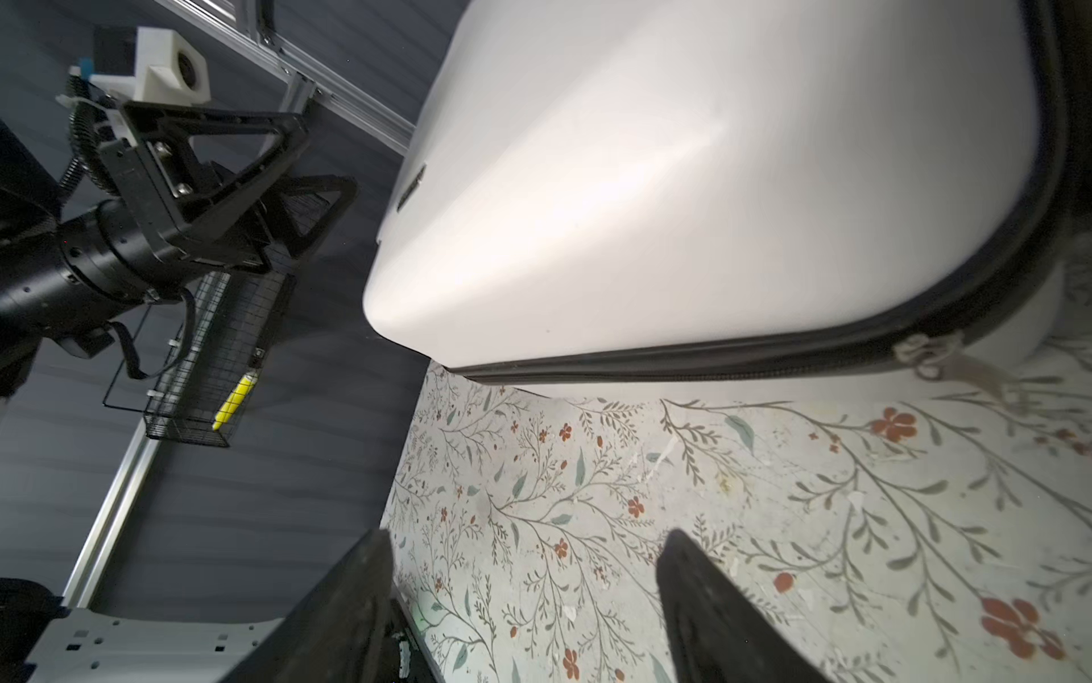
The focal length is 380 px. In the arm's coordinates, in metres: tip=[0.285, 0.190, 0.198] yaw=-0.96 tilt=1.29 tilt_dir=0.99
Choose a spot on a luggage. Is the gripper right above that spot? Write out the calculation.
Luggage: pixel (711, 197)
Going straight down, the gripper lands at: (823, 590)
Gap right in the picture ≈ 0.071 m, after correcting for the viewing angle (in raw pixels, the point is left of the landing spot)
Gap up in the picture ≈ 0.048 m
Picture right, in the arm's axes = (cos(yaw), sin(yaw)) = (cos(-0.96), sin(-0.96)) = (0.574, -0.819)
Picture up, in the arm's axes = (-sin(yaw), cos(yaw)) = (0.819, 0.574)
Move = gap right × picture right + gap up × picture up = 0.071 × (0.574, -0.819) + 0.048 × (0.819, 0.574) = (0.080, -0.031) m
Goal = tip + move = (0.285, 0.190) + (0.080, -0.031) = (0.365, 0.159) m
Length of the move = √(0.080² + (-0.031)²) = 0.086 m
Lined up (within 0.02 m)? 0.086 ≥ 0.02, so no
